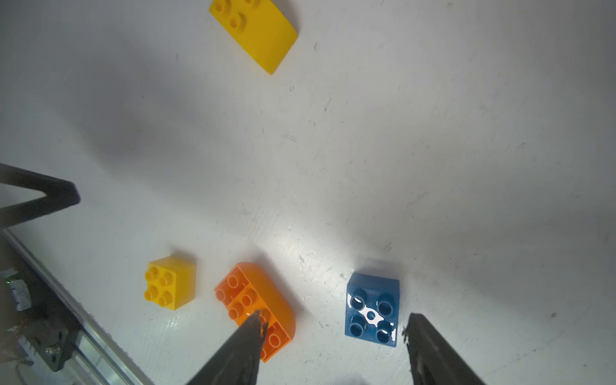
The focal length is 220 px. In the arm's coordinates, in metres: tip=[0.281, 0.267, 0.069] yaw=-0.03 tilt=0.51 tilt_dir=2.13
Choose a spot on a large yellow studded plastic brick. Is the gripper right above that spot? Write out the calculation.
Large yellow studded plastic brick: at (172, 271)
Going straight down, the gripper lands at: (345, 277)
Error right in the picture ≈ -0.138 m
Error up in the picture ≈ -0.009 m (as if seen from straight overhead; perspective puts the point's pixel above the landing spot)
Picture right, in the arm's axes = (cos(yaw), sin(yaw)) = (cos(-0.03), sin(-0.03)) = (1.000, -0.030)
Picture up, in the arm's axes = (-sin(yaw), cos(yaw)) = (0.030, 1.000)
Move = error right · picture right + error up · picture up = -0.138 · (1.000, -0.030) + (-0.009) · (0.030, 1.000) = (-0.138, -0.005) m
Goal = tip + move = (0.281, 0.267) + (-0.138, -0.005) = (0.143, 0.262) m
Distance to move = √((-0.138)² + (-0.005)²) = 0.138 m
Lined up (within 0.02 m)? 0.138 ≥ 0.02, so no
